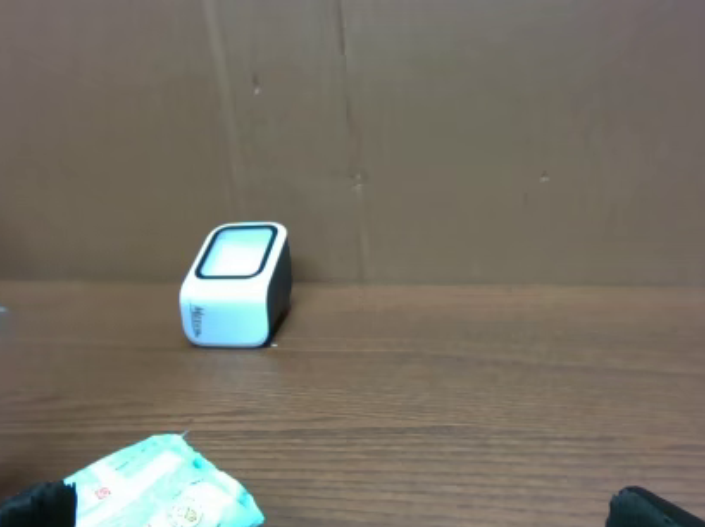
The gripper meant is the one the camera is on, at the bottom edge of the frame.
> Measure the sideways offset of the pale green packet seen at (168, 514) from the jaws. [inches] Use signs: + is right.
-3
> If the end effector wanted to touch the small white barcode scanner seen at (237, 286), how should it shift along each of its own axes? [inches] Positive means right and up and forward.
[-4, -5, 16]
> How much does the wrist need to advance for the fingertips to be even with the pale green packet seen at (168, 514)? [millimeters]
93
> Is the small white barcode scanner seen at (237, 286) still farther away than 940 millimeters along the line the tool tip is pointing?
nope
